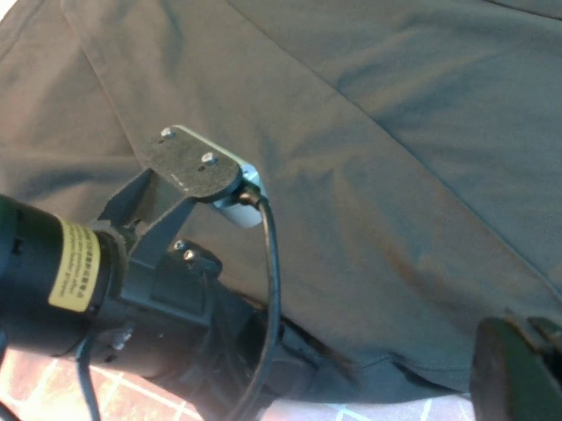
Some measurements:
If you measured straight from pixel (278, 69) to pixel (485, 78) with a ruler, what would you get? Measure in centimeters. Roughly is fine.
17
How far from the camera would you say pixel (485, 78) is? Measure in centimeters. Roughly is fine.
42
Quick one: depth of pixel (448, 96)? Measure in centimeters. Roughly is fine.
42
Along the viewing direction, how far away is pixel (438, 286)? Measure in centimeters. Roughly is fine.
35
